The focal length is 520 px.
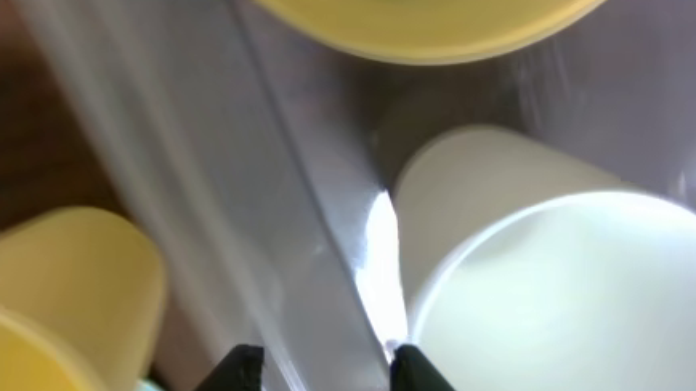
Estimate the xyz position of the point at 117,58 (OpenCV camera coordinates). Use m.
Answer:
(-0.080, -0.048, 0.176)

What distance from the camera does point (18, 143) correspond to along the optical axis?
18.4cm

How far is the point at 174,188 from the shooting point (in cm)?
19.3

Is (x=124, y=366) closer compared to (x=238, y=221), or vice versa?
(x=124, y=366)

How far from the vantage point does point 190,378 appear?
223 millimetres

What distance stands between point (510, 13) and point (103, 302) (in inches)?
5.28

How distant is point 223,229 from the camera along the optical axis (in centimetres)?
20.0

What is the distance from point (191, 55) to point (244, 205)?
5.8 centimetres

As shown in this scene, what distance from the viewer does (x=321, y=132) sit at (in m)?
0.19

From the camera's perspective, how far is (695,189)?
20.2cm

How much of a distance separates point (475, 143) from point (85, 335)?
128 millimetres

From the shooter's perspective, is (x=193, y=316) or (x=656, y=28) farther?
(x=193, y=316)

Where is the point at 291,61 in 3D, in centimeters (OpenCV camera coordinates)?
(-2.0, -4.6, 17.9)

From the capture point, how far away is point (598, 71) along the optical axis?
185 millimetres

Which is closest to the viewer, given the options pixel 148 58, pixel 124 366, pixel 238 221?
pixel 124 366

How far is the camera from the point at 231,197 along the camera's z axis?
19.5 cm

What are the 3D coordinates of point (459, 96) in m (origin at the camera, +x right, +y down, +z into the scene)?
(0.039, -0.035, 0.186)

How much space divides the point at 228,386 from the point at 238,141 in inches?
4.87

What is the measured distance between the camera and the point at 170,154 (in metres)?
0.19

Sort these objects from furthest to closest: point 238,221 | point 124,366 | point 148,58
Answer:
point 238,221, point 148,58, point 124,366

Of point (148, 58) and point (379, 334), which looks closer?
point (148, 58)

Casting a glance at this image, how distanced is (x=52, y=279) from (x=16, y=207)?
0.242ft

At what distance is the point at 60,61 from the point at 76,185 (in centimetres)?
4.6
